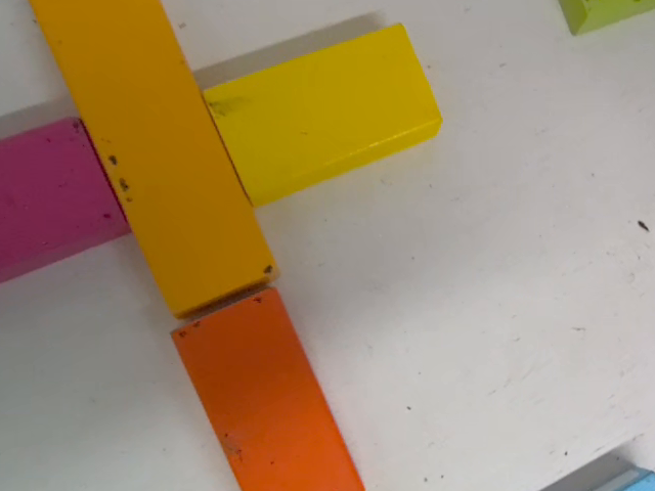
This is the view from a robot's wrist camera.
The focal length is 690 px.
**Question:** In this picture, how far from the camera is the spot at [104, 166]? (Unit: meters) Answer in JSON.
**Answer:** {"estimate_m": 0.209}

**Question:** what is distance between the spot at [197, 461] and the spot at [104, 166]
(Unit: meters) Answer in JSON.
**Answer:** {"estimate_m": 0.078}

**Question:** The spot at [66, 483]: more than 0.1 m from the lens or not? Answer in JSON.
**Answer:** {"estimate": true}

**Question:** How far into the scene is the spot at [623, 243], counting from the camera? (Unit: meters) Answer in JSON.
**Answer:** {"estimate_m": 0.220}

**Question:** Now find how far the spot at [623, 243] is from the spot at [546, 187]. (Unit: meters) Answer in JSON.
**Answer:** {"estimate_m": 0.033}

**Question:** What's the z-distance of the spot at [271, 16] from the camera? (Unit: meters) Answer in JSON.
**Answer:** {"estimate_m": 0.232}

